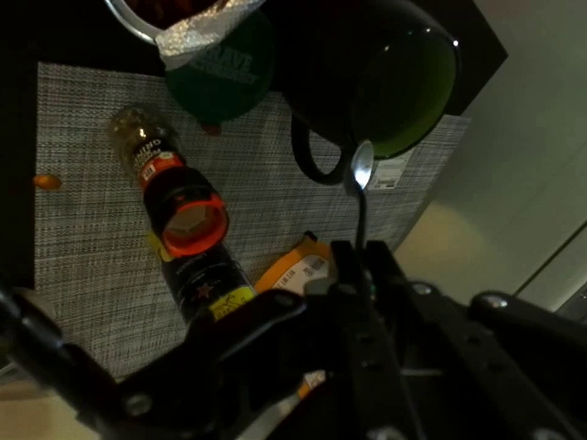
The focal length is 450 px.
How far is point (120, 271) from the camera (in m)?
0.398
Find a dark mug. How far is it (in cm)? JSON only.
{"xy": [368, 55], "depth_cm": 25.4}
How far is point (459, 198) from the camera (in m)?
0.591
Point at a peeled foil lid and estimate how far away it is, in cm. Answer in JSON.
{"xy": [194, 34], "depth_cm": 23.7}
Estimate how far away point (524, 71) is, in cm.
56.4
